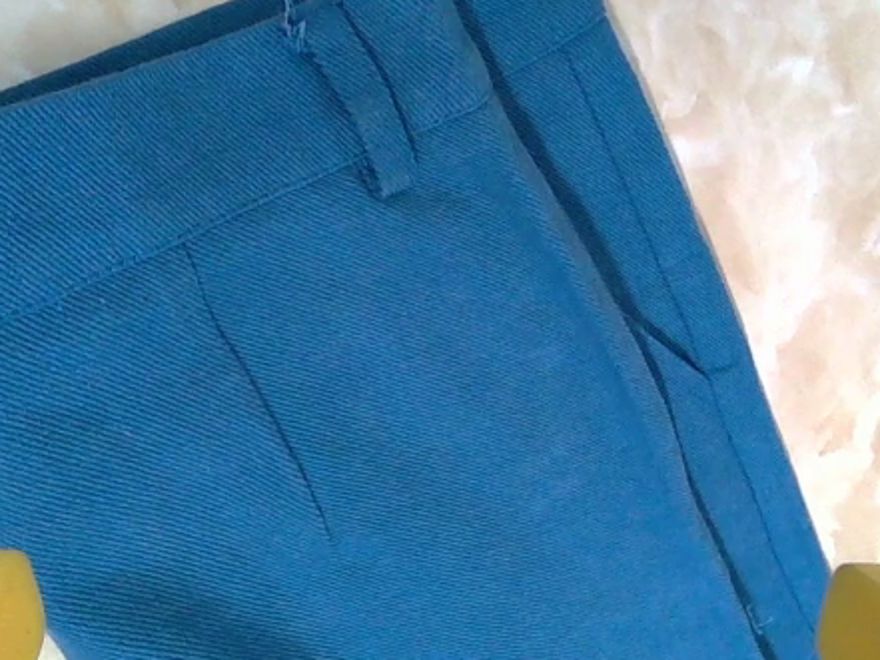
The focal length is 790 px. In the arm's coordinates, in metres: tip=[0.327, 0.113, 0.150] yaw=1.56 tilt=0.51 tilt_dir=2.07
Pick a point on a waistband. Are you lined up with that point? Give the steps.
Waistband: pixel (200, 144)
Spot straight below the gripper: (220, 347)
Error right in the image ≈ -0.002 m
Error up in the image ≈ 0.052 m
Image right, in the arm's axes = (cos(yaw), sin(yaw)) = (cos(1.56), sin(1.56)) = (0.011, 1.000)
Image up, in the arm's axes = (-sin(yaw), cos(yaw)) = (-1.000, 0.011)
Move = error right × image right + error up × image up = -0.002 × (0.011, 1.000) + 0.052 × (-1.000, 0.011) = (-0.052, -0.001) m
Goal = tip + move = (0.327, 0.113) + (-0.052, -0.001) = (0.275, 0.112) m
Length of the move = √((-0.052)² + (-0.001)²) = 0.052 m
Lined up (within 0.02 m)? 0.052 ≥ 0.02, so no
